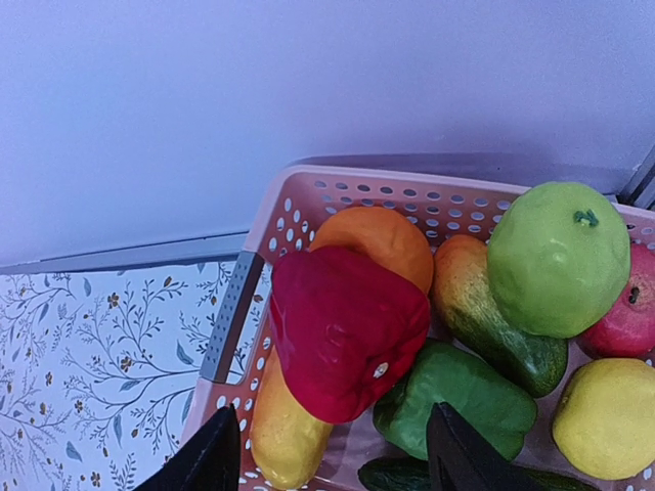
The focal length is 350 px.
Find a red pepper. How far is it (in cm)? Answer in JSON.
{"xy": [351, 321], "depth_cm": 13.5}
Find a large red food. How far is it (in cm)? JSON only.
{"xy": [624, 332], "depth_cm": 14.4}
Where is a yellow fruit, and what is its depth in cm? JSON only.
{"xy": [604, 425], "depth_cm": 12.6}
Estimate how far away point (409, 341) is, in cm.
15.6
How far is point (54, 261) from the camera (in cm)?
38.4
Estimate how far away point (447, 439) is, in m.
0.073
